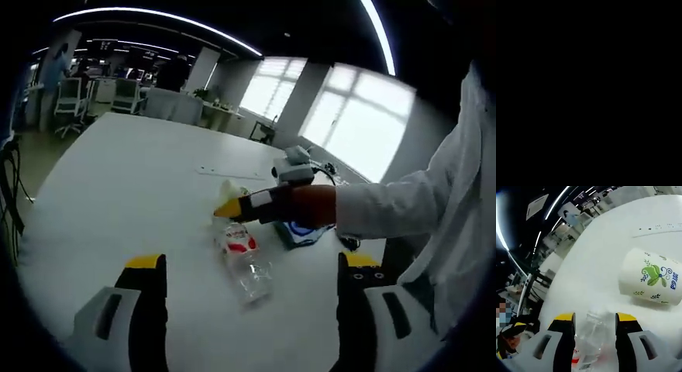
> What's the camera depth reading for the blue packet located at (304,233) in cm?
41.2
> Which is the closer of the two, point (216,112) or the white desk located at (116,178)?
white desk located at (116,178)
> Distance of point (181,56) from the lens in cm?
178.0
> Which lies at a shorter distance from the camera: the white printed roll located at (233,189) or point (208,61)?
white printed roll located at (233,189)
> Guess how far point (124,221) is from the lens. Answer in cm.
21.3
> Let me know the depth of point (123,152). Answer in cm.
37.4
